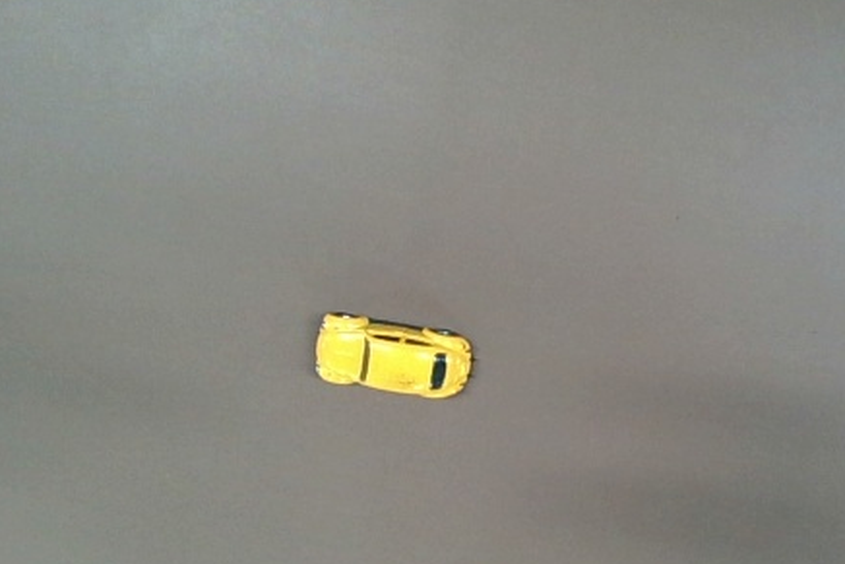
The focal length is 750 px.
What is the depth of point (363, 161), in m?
0.505
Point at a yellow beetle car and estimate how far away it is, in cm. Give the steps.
Location: (376, 353)
Opposite edges: (316, 344), (471, 369)
Apparent size = sqrt((471 - 316)^2 + (369 - 344)^2) = 157 px
Actual size: about 10.6 cm
Depth = focal length * actual size / apparent size = 750 * 10.6 / 157 = 50.6 cm
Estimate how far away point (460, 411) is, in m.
0.546
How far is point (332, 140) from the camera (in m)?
0.501
